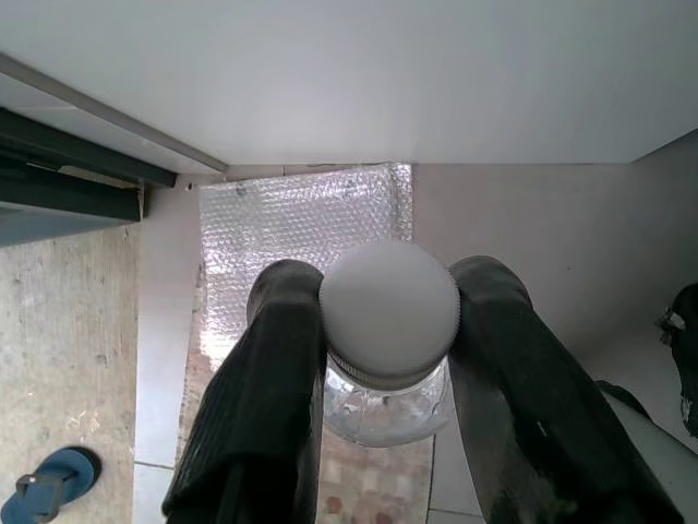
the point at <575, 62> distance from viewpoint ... 29.8 cm
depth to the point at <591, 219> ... 58.7 cm
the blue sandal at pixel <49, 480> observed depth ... 80.4 cm
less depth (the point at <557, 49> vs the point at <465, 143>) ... The point at <557, 49>
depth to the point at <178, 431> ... 71.8 cm
